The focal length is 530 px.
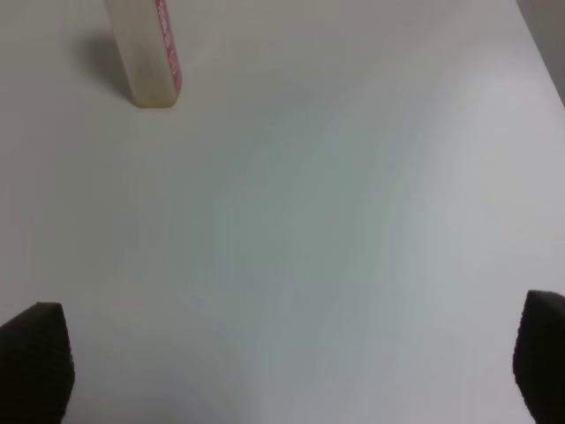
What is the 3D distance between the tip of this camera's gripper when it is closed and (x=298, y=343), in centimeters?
23.7

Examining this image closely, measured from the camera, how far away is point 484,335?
1.158 feet

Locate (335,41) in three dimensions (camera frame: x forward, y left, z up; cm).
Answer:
(56.1, -5.8, 18.3)

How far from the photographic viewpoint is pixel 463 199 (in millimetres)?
426

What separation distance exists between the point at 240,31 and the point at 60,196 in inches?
10.51

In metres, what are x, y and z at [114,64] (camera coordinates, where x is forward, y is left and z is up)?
(0.535, 0.166, 0.151)

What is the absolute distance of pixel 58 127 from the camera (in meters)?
0.479

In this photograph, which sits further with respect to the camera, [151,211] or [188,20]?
[188,20]

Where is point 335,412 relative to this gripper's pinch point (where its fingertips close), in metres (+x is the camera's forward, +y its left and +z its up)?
(0.203, -0.029, -0.088)

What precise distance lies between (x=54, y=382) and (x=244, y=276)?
0.894 feet

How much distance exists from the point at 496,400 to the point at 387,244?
127 mm

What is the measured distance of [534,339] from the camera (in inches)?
4.49

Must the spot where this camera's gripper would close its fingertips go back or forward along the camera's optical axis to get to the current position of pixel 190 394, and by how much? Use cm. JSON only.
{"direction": "forward", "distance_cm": 21.0}

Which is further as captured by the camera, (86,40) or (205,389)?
(86,40)

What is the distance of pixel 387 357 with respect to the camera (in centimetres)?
34.4

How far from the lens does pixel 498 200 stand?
1.396ft

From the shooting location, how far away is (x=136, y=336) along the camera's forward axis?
0.354 meters

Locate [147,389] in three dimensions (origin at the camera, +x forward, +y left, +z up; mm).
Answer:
(332, 82, -107)

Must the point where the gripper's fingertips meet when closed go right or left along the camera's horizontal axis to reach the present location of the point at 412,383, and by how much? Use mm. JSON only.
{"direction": "right", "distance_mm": 77}

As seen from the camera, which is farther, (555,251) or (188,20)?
(188,20)

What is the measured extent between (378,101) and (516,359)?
15.99 inches

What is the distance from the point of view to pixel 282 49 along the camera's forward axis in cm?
55.2

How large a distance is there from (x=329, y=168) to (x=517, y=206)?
0.151 metres

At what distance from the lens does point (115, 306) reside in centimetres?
36.9

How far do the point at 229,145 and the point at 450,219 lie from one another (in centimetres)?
19.5
